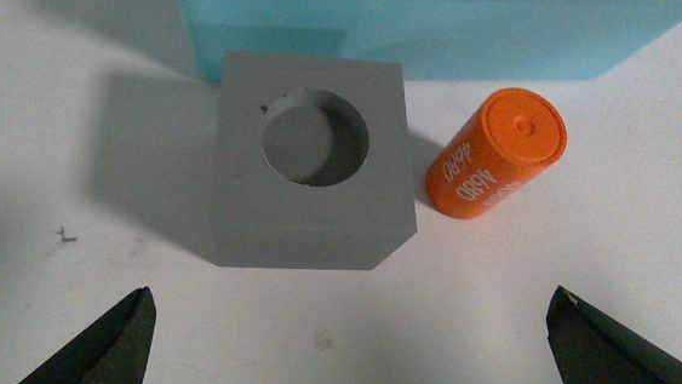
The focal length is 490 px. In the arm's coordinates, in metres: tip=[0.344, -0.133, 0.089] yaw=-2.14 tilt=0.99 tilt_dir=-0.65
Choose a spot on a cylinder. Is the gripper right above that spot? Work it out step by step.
Cylinder: pixel (494, 154)
Going straight down, the gripper lands at: (266, 375)
Offset right in the image ≈ 0.098 m
Offset up in the image ≈ 0.095 m
Image right, in the arm's axes = (cos(yaw), sin(yaw)) = (cos(-2.14), sin(-2.14)) = (-0.539, -0.842)
Image up, in the arm's axes = (-sin(yaw), cos(yaw)) = (0.842, -0.539)
Move = offset right × image right + offset up × image up = 0.098 × (-0.539, -0.842) + 0.095 × (0.842, -0.539) = (0.027, -0.134) m
New position = tip + move = (0.344, -0.133) + (0.027, -0.134) = (0.371, -0.267) m
Distance to move = √(0.027² + (-0.134)²) = 0.137 m
Lined up (within 0.02 m)? 0.137 ≥ 0.02, so no
